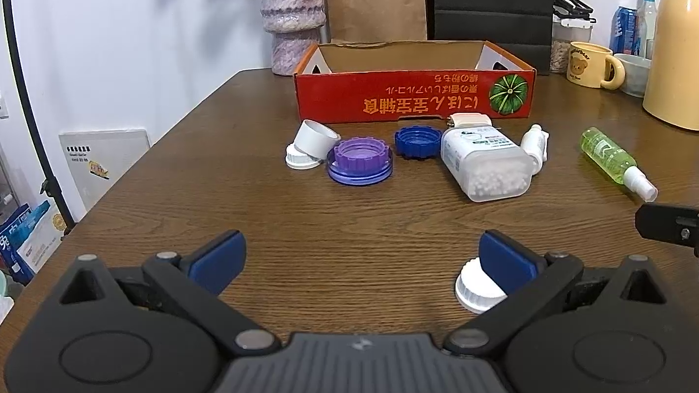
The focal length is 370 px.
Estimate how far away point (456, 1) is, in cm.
65.3
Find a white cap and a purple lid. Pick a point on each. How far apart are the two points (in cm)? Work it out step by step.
White cap: pixel (634, 179), depth ≈ 28.9 cm
Purple lid: pixel (359, 157), depth ≈ 35.2 cm
Offset across the image ≈ 27.3 cm
Depth offset = 35.2 - 28.9 = 6.3 cm
Total distance = √(offset across the image² + depth offset²) = √(27.3² + 6.3²) = 28.0 cm
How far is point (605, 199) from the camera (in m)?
0.299
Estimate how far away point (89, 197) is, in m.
1.031
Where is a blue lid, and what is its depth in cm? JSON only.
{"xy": [418, 141], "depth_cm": 40.1}
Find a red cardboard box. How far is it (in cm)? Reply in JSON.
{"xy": [402, 79], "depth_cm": 45.8}
